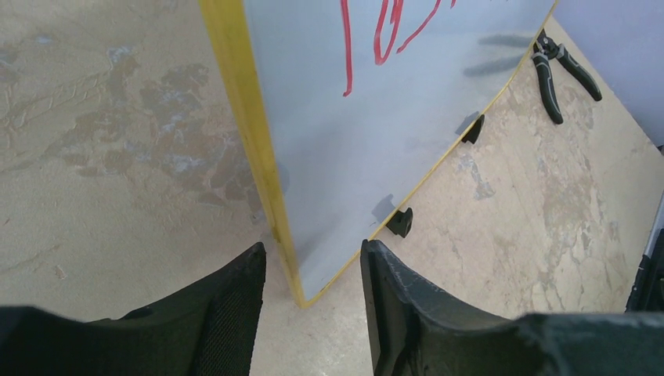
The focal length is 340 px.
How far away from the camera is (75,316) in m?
0.212

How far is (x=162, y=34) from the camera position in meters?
0.281

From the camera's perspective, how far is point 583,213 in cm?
43.4

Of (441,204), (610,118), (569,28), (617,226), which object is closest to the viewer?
(441,204)

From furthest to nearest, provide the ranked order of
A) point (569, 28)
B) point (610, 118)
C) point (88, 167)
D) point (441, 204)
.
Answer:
point (569, 28), point (610, 118), point (441, 204), point (88, 167)

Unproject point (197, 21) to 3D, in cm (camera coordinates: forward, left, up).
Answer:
(29.7, 12.4, 15.1)

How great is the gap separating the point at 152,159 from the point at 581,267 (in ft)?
1.573

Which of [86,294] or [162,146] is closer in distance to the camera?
[86,294]

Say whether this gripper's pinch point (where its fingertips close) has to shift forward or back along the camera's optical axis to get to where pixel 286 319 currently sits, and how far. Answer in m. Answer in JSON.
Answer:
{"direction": "forward", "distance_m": 0.113}

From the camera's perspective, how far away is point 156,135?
25.9 centimetres

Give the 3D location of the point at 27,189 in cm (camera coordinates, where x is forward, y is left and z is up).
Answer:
(22.0, 20.5, 0.1)

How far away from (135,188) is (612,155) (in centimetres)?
61.4

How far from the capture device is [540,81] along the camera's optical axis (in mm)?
465

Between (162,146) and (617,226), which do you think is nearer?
(162,146)

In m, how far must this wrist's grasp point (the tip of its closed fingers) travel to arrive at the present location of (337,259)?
0.104

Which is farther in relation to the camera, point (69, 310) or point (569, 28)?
point (569, 28)

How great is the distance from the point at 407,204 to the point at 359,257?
0.075 metres

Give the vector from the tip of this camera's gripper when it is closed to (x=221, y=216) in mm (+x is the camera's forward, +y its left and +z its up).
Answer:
(114, 82, 4)

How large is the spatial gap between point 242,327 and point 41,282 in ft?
0.644

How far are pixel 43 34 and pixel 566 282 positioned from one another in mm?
554

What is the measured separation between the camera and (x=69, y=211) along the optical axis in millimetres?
225

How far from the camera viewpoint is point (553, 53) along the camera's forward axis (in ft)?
1.603

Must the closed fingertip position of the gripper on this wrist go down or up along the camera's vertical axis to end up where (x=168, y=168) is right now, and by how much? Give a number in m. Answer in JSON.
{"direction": "up", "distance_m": 0.042}

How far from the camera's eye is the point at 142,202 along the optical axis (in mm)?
243

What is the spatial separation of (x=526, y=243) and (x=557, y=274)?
5.6cm

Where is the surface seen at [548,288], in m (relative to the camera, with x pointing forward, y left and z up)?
(0.376, -0.238, -0.110)

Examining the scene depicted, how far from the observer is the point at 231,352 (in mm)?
87
